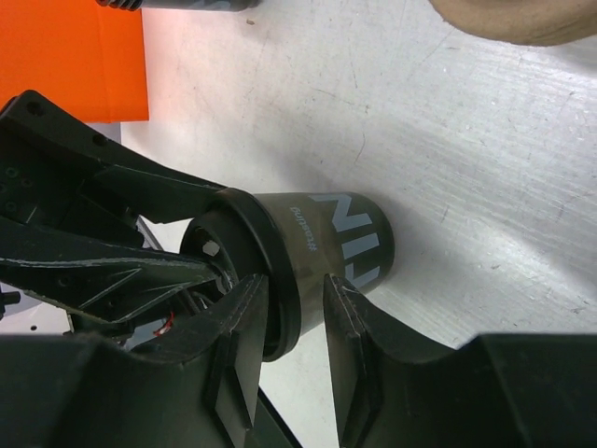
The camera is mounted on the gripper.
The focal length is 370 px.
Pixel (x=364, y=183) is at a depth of 237 mm.
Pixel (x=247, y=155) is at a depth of 339 mm.
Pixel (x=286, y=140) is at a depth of 290 mm.
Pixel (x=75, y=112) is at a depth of 468 mm.
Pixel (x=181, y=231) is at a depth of 510 mm.
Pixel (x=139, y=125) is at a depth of 569 mm.
